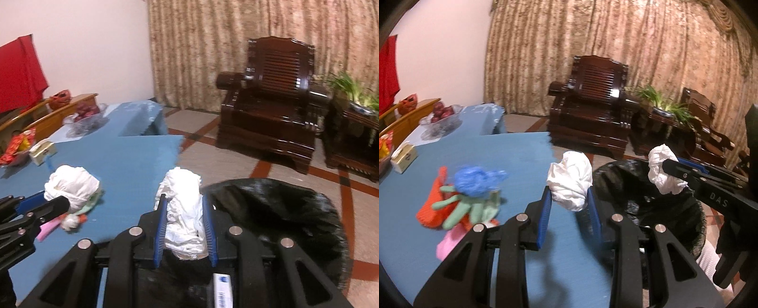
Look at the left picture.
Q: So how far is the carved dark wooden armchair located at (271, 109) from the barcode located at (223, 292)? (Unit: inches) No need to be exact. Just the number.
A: 52
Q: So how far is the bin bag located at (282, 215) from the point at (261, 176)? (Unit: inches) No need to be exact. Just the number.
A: 34
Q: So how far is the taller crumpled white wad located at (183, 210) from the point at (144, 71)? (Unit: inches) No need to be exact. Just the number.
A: 105
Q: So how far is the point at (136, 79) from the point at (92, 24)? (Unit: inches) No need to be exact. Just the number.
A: 43
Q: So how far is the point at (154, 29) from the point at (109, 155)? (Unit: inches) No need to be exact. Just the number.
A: 98
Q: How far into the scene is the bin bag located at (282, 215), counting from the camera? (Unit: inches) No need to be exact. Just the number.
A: 12
